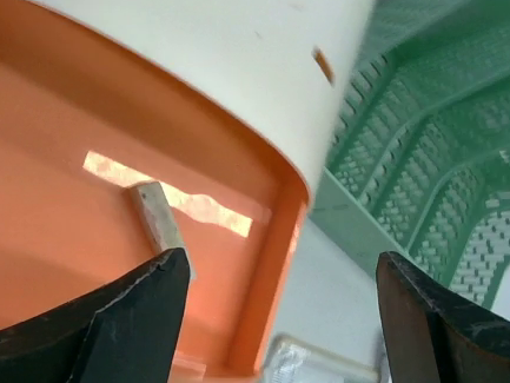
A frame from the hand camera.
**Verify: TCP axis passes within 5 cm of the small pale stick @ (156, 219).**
No.

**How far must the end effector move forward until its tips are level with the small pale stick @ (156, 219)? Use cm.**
I'd say 5.6 cm.

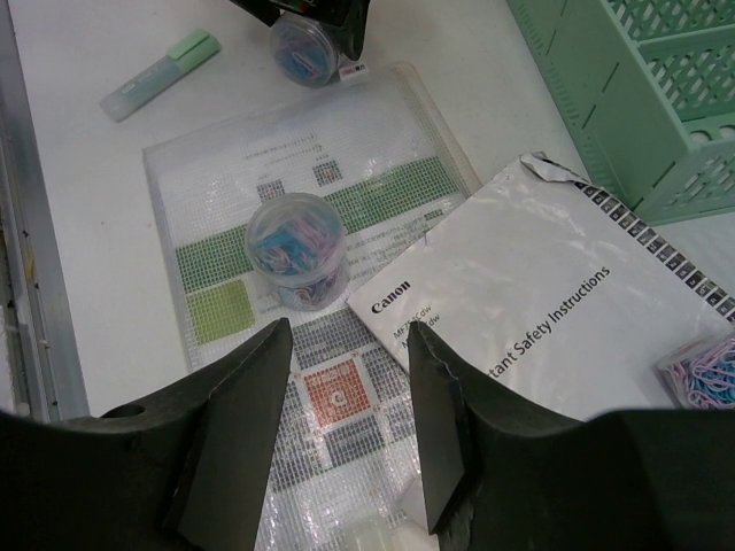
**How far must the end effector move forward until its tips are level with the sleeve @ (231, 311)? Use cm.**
I'd say 9.5 cm.

